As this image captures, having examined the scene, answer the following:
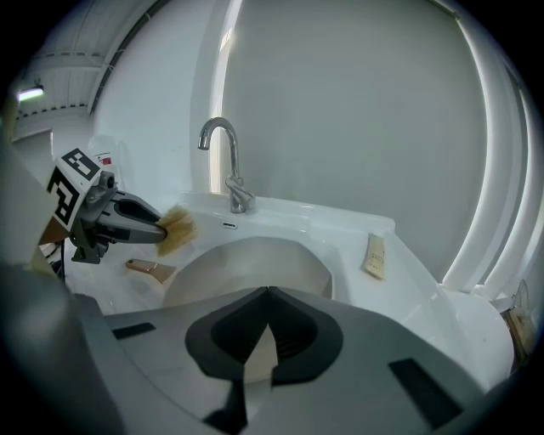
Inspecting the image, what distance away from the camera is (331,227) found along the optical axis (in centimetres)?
36.4

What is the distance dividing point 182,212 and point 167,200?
50.5 cm

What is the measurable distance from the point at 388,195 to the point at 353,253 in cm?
37.0

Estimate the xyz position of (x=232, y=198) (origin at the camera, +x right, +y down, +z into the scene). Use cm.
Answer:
(-11.9, -6.7, 37.9)

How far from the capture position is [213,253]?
313mm

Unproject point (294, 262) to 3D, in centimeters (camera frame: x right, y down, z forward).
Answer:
(5.5, 10.2, 29.4)

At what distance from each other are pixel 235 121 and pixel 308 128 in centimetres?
31.3

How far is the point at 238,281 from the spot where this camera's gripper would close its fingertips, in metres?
0.241

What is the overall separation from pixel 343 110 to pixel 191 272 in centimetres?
69.8

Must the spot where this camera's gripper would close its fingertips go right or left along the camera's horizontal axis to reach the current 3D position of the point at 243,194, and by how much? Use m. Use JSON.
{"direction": "left", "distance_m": 0.064}

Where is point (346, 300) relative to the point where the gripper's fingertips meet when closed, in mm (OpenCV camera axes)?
(120, 68, 53)

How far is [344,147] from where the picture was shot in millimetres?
401

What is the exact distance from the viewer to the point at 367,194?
43.7 cm

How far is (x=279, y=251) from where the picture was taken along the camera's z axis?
0.320 m

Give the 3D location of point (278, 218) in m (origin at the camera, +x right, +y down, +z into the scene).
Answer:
(0.020, -0.004, 0.369)

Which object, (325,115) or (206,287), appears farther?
(325,115)

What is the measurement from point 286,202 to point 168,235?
31.6 cm

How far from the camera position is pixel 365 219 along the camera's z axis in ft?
1.122

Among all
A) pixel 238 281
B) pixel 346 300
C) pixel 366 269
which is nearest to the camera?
pixel 346 300

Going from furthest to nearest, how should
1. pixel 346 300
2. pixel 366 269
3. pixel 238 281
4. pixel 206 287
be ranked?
1. pixel 238 281
2. pixel 206 287
3. pixel 366 269
4. pixel 346 300

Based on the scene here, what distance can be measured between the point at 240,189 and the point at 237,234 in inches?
5.21

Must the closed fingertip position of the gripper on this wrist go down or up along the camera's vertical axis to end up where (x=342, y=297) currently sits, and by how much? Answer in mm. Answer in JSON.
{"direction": "down", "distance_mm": 66}

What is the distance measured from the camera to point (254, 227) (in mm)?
347

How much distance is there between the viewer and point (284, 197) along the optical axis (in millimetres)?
535

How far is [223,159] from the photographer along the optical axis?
1.798 ft

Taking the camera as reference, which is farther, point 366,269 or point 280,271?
point 280,271

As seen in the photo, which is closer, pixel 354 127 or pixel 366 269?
pixel 366 269
